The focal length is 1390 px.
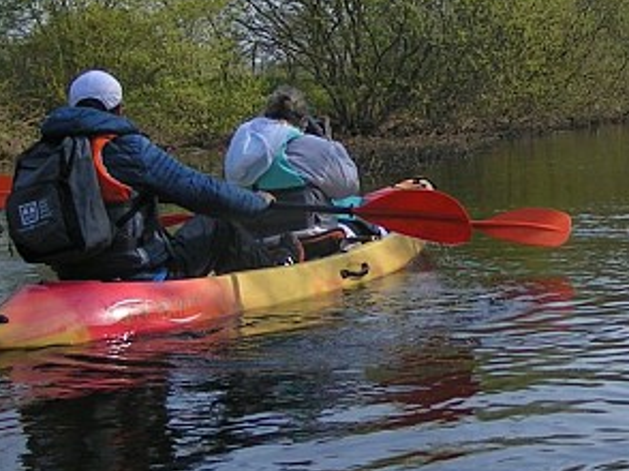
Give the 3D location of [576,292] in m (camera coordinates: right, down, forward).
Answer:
(1.87, 0.41, 9.82)

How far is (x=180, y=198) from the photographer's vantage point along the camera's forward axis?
325 inches

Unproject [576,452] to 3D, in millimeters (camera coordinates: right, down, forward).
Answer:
(1085, 900, 5725)

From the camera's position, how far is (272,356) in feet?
26.2

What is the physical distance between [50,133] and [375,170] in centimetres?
1428

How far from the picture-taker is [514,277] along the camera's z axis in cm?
1069

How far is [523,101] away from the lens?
118ft

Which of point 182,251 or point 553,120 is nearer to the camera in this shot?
point 182,251

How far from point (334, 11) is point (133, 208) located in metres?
24.9

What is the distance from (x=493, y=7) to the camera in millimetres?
33558

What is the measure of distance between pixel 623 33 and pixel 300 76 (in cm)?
1196

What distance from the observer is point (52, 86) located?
94.2 feet

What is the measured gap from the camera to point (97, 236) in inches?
319

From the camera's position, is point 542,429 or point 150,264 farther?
point 150,264

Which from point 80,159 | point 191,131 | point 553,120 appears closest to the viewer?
point 80,159

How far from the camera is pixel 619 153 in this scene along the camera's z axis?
25613 mm

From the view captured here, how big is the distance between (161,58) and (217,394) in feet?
73.8

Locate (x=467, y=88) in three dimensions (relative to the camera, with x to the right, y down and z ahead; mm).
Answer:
(3799, -3644, 34314)

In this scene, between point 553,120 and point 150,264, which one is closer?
point 150,264

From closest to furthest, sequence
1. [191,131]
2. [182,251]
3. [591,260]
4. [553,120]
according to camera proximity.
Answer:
[182,251] < [591,260] < [191,131] < [553,120]

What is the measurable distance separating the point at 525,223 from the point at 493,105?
23942 millimetres

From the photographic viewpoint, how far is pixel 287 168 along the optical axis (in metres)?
10.1

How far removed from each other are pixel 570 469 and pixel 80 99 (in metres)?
4.00
